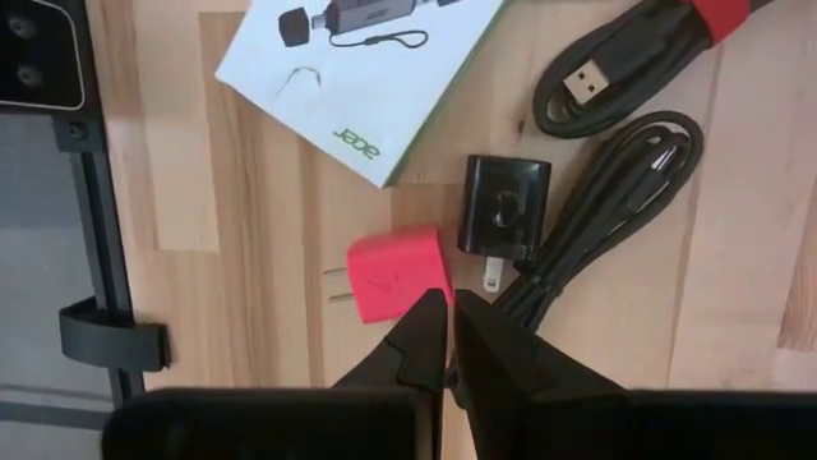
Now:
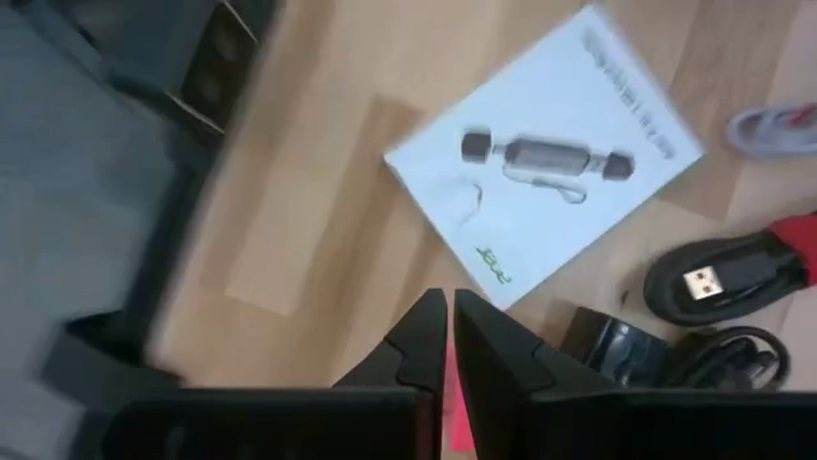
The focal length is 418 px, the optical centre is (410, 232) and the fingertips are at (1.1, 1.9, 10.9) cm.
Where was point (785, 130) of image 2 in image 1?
out of view
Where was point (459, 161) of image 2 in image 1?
[285, 49]
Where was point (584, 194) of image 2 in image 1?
[424, 33]
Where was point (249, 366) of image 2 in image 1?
[207, 302]
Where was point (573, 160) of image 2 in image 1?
[399, 0]
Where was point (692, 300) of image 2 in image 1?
[580, 106]
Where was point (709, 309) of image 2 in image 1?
[600, 110]
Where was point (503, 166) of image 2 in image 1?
[329, 37]
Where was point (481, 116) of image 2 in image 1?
out of view
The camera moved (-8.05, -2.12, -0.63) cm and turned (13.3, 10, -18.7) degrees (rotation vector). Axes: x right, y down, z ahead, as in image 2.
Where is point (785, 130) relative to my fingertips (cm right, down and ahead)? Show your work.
Match in image 1: out of view, so can't triangulate
Depth by eye ≈ 18.5 cm
Right of the camera ≈ 16.8 cm
Down from the camera ≈ -4.5 cm
Offset = (right, down, depth) − fingertips = (16.8, -4.5, 18.5) − (1.1, 1.9, 10.9) = (15.7, -6.4, 7.6) cm
Between the fingers? no
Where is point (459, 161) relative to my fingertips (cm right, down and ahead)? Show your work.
Match in image 1: (285, 49)
Lens distortion: small
Without the rotation = (285, 49) rotated by (-13.3, -10, 18.7) degrees = (266, 107)
Parallax in x = 266 − 459 = -193 px
Pixels from centre = 266 − 410 = -144 px
Depth = (focal length × move right − pixels from centre × move ahead) / parallax = (418 × (-8.05) − (-144) × (-0.63)) / (-193) = (-3364.9 − 90.72) / (-193) = -3455.62 / (-193) = 17.9 cm
Right of the camera = (x − centre x) × depth / focal length = (459 − 410) × 17.9 / 418 = 2.1 cm
Down from the camera = (y − centre y) × depth / focal length = (161 − 232) × 17.9 / 418 = -3.0 cm
Offset = (right, down, depth) − fingertips = (2.1, -3.0, 17.9) − (1.1, 1.9, 10.9) = (1.0, -4.9, 7.0) cm
Between the fingers? no
